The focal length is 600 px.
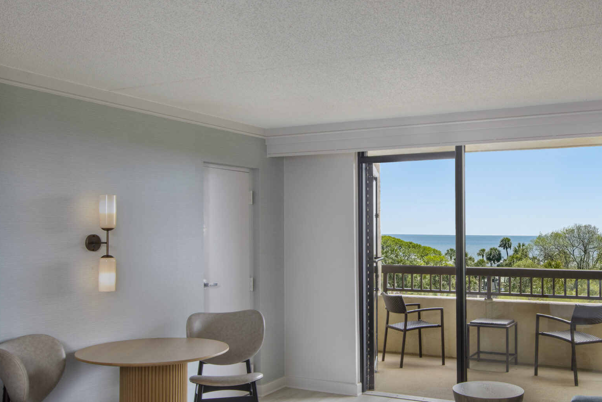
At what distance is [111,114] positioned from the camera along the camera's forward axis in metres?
4.22

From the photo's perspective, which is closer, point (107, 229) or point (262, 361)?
point (107, 229)

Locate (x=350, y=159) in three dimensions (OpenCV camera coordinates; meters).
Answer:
(0.46, -0.37, 5.45)

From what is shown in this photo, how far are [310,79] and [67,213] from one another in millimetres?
1728

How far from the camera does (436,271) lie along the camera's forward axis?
5.19 meters

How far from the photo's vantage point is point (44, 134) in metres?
3.78

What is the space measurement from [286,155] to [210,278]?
4.41ft

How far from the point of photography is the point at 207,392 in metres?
4.55

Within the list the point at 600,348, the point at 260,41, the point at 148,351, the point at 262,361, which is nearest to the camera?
the point at 260,41

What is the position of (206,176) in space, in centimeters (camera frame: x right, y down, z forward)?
(-77, -20, 506)

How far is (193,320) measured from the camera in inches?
177

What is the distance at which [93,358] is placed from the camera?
11.4ft

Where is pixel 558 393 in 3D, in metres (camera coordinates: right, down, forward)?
(2.07, 1.54, 4.57)

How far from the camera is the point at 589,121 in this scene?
426 centimetres

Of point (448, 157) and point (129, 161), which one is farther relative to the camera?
point (448, 157)

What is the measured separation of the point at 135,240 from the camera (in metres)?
4.31

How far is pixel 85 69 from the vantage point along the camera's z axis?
141 inches

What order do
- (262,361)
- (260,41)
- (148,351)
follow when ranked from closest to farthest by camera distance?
(260,41), (148,351), (262,361)

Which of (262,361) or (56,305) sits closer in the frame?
(56,305)

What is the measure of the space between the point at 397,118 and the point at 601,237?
74.9 inches

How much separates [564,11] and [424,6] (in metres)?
0.60

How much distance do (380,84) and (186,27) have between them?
4.76 feet

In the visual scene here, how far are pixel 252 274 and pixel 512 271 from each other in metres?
2.28
